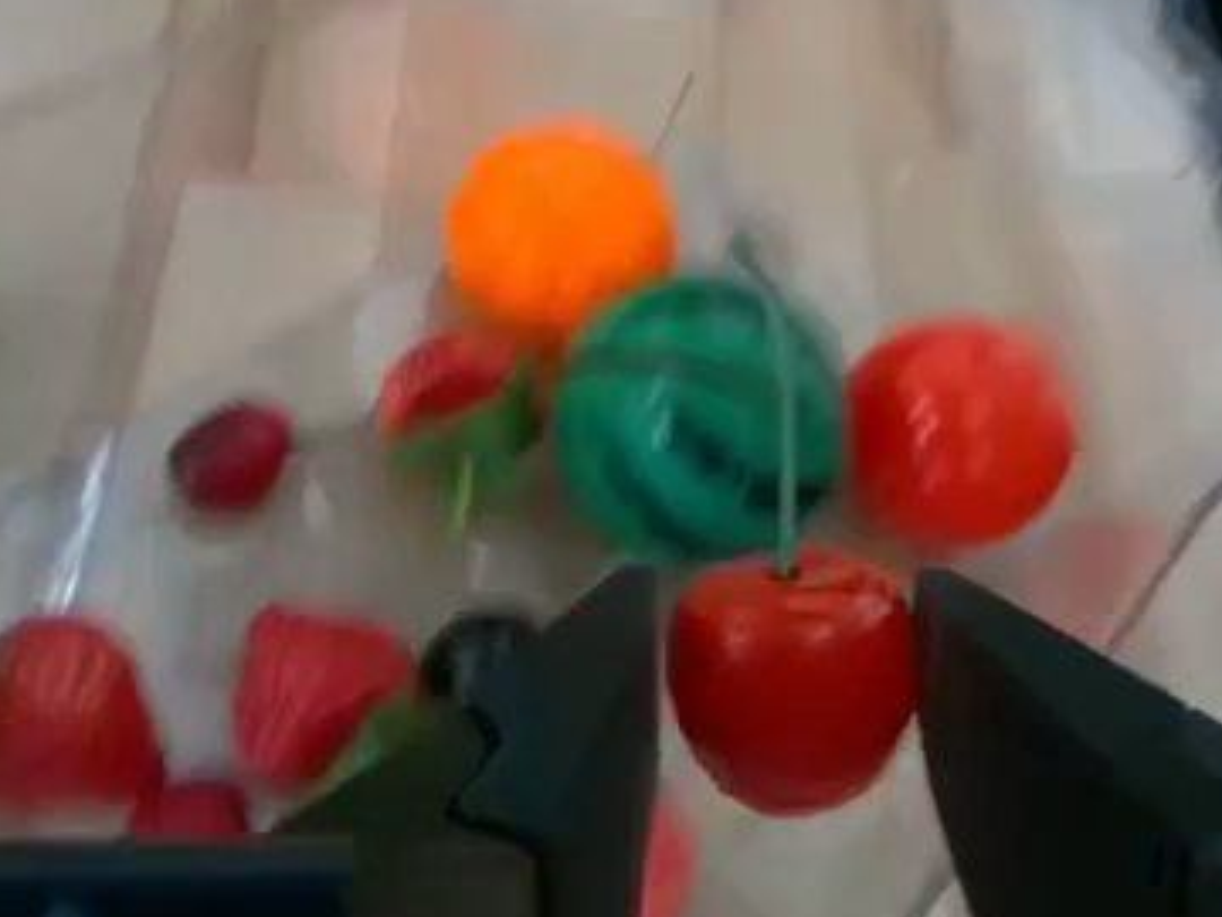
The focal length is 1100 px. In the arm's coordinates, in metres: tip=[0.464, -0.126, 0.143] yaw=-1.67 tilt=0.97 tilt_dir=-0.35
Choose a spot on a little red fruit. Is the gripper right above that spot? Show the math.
Little red fruit: at (789, 687)
Where the gripper would land: (789, 614)
Offset right in the image ~ -0.004 m
Offset up in the image ~ -0.010 m
Image right, in the arm's axes = (cos(yaw), sin(yaw)) = (cos(-1.67), sin(-1.67)) = (-0.099, -0.995)
Image up, in the arm's axes = (-sin(yaw), cos(yaw)) = (0.995, -0.099)
Move = offset right * image right + offset up * image up = -0.004 * (-0.099, -0.995) + (-0.010) * (0.995, -0.099) = (-0.010, 0.005) m
Goal = tip + move = (0.464, -0.126) + (-0.010, 0.005) = (0.454, -0.121) m
Length of the move = sqrt((-0.010)**2 + 0.005**2) = 0.011 m
Lined up (within 0.02 m)? 0.011 < 0.02, so yes
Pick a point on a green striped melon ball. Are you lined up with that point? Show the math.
Green striped melon ball: at (687, 412)
Where the gripper would land: (789, 614)
Offset right in the image ~ 0.011 m (measured parallel to the ground, though from here the point appears left of the landing spot)
Offset up in the image ~ 0.064 m
Image right, in the arm's axes = (cos(yaw), sin(yaw)) = (cos(-1.67), sin(-1.67)) = (-0.099, -0.995)
Image up, in the arm's axes = (-sin(yaw), cos(yaw)) = (0.995, -0.099)
Move = offset right * image right + offset up * image up = 0.011 * (-0.099, -0.995) + 0.064 * (0.995, -0.099) = (0.063, -0.017) m
Goal = tip + move = (0.464, -0.126) + (0.063, -0.017) = (0.527, -0.143) m
Length of the move = sqrt(0.063**2 + (-0.017)**2) = 0.065 m
Lined up (within 0.02 m)? 0.065 >= 0.02, so no
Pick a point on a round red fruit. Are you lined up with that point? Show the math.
Round red fruit: at (958, 429)
Where the gripper would land: (789, 614)
Offset right in the image ~ 0.077 m
Offset up in the image ~ 0.083 m
Image right, in the arm's axes = (cos(yaw), sin(yaw)) = (cos(-1.67), sin(-1.67)) = (-0.099, -0.995)
Image up, in the arm's axes = (-sin(yaw), cos(yaw)) = (0.995, -0.099)
Move = offset right * image right + offset up * image up = 0.077 * (-0.099, -0.995) + 0.083 * (0.995, -0.099) = (0.075, -0.085) m
Goal = tip + move = (0.464, -0.126) + (0.075, -0.085) = (0.539, -0.211) m
Length of the move = sqrt(0.075**2 + (-0.085)**2) = 0.113 m
Lined up (within 0.02 m)? 0.113 >= 0.02, so no
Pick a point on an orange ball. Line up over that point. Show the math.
Orange ball: at (561, 222)
Where the gripper would land: (789, 614)
Offset right in the image ~ -0.012 m
Offset up in the image ~ 0.117 m
Image right, in the arm's axes = (cos(yaw), sin(yaw)) = (cos(-1.67), sin(-1.67)) = (-0.099, -0.995)
Image up, in the arm's axes = (-sin(yaw), cos(yaw)) = (0.995, -0.099)
Move = offset right * image right + offset up * image up = -0.012 * (-0.099, -0.995) + 0.117 * (0.995, -0.099) = (0.118, 0.000) m
Goal = tip + move = (0.464, -0.126) + (0.118, 0.000) = (0.582, -0.126) m
Length of the move = sqrt(0.118**2 + 0.000**2) = 0.118 m
Lined up before the move (within 0.02 m)? 0.118 >= 0.02, so no
